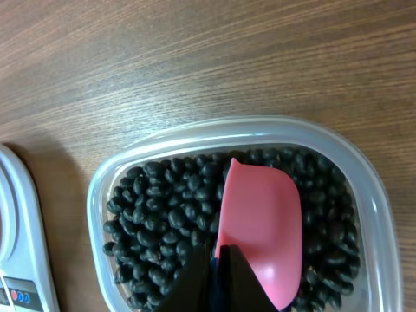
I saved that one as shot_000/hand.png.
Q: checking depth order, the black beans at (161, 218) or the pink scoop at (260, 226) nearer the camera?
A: pink scoop
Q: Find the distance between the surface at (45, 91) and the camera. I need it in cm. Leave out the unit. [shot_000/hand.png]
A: 30.4
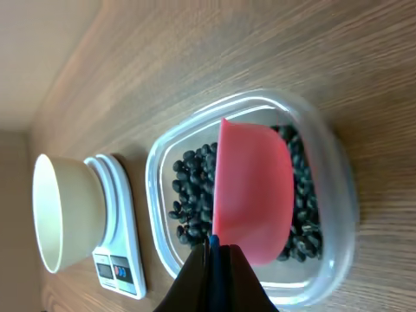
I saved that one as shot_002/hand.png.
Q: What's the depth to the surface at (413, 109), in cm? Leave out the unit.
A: 15.6
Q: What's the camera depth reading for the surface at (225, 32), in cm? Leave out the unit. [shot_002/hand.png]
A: 26.5
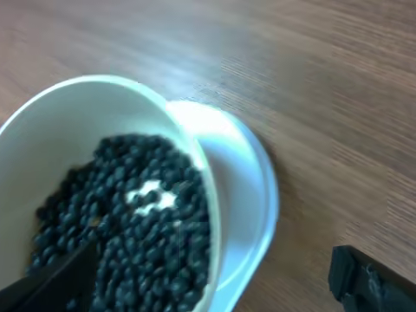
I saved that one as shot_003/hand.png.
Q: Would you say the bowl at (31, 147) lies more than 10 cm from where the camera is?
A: yes
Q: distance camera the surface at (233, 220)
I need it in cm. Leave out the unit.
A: 18.1
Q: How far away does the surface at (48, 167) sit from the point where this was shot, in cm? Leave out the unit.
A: 20.3
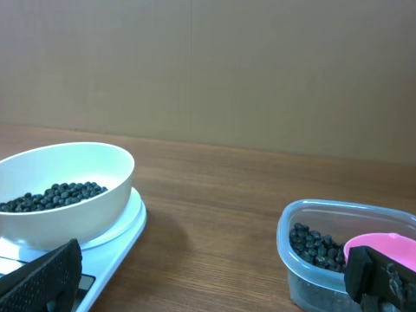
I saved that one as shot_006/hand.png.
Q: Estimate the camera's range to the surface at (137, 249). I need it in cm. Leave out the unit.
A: 35.7
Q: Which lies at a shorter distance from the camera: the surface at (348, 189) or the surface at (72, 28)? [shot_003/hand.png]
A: surface at (348, 189)
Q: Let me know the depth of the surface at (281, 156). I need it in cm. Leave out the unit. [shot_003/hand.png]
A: 21.4
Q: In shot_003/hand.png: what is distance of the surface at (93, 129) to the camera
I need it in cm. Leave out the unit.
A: 20.2
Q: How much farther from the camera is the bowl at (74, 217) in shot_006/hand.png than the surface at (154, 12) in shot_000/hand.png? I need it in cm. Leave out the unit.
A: 4.4
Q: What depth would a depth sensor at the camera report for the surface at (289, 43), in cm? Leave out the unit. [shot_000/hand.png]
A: 17.7
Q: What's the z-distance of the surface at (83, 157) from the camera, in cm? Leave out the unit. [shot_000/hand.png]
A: 28.4
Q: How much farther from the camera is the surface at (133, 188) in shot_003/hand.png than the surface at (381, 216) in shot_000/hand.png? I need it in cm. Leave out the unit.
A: 9.9
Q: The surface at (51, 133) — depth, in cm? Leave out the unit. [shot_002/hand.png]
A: 77.2
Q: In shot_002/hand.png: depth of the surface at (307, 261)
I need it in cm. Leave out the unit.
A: 18.3
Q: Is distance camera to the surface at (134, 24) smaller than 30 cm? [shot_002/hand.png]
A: no
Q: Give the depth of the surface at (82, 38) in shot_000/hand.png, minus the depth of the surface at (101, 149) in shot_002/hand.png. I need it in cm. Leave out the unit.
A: -23.8
